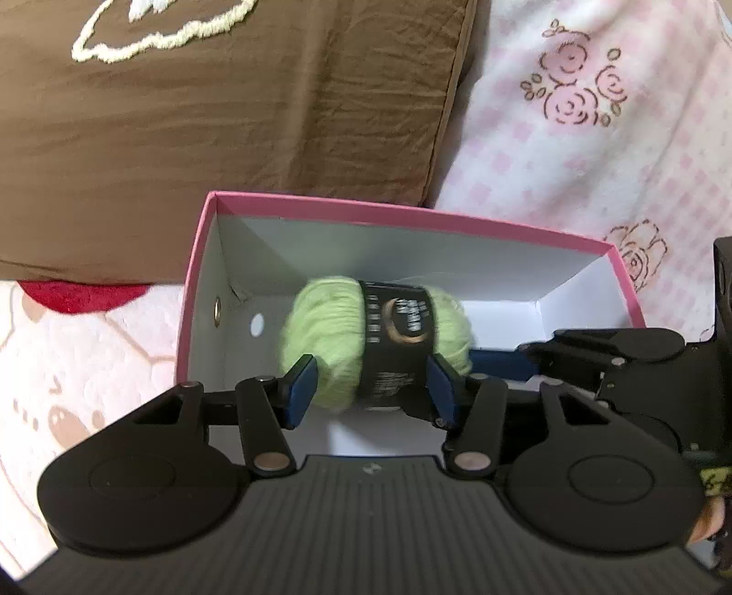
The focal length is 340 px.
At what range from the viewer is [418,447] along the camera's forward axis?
0.221 meters

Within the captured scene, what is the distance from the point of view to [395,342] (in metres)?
0.158

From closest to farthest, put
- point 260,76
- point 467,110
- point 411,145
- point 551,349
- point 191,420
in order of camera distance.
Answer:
1. point 191,420
2. point 260,76
3. point 551,349
4. point 411,145
5. point 467,110

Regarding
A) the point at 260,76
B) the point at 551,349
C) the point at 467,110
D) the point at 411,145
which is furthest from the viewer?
the point at 467,110

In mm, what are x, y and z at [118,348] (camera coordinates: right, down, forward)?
(-178, 46, 190)

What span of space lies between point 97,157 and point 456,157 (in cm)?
25.0

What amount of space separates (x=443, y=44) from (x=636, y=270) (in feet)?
0.838

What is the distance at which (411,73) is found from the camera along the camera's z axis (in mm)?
166

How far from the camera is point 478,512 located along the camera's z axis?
4.5cm

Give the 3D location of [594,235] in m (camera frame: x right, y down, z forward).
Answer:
(0.181, -0.038, 0.232)

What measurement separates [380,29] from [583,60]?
0.441 ft

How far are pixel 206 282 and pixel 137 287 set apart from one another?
0.117 m

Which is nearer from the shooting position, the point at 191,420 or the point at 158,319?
the point at 191,420

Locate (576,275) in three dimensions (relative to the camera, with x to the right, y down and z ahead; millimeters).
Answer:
(180, -6, 261)

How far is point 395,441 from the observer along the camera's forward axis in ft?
0.719

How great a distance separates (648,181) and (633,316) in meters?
0.109

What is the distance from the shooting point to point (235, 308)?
0.228 meters

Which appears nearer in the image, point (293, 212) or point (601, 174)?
point (293, 212)

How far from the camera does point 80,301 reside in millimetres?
191

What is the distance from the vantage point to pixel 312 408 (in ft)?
0.708

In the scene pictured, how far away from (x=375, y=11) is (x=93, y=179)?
19.3 centimetres

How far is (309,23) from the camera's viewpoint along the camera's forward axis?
0.134 m

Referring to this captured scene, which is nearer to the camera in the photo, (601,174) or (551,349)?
(551,349)
